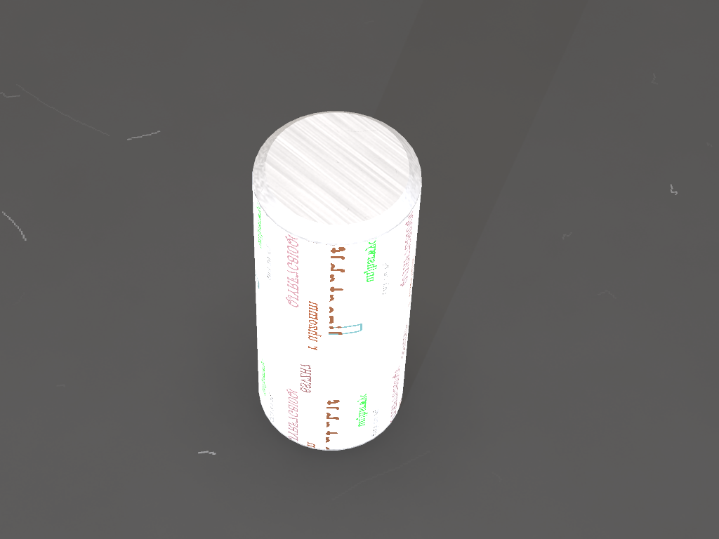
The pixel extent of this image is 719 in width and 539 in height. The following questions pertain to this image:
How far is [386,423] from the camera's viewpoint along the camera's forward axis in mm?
657

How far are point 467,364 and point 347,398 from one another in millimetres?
73

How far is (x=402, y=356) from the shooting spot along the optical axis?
0.634m

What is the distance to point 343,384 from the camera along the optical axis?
0.618m

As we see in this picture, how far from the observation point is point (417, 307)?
0.697m

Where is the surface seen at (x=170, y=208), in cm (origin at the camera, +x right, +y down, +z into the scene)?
(-7.5, -2.4, 72.1)

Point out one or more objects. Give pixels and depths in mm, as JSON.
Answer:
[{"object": "can", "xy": [333, 276], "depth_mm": 566}]

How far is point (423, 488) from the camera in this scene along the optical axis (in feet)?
2.136

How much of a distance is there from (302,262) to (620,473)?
16.5cm

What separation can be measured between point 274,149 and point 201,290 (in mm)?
143

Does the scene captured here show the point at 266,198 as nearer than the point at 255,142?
Yes

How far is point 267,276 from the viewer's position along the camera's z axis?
0.585 metres

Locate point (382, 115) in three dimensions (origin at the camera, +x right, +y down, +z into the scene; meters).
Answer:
(0.009, -0.064, 0.753)

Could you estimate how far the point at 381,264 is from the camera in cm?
56.8

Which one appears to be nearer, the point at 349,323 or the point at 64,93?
the point at 349,323

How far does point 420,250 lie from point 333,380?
0.112 metres

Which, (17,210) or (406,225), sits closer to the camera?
(406,225)

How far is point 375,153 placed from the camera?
568mm
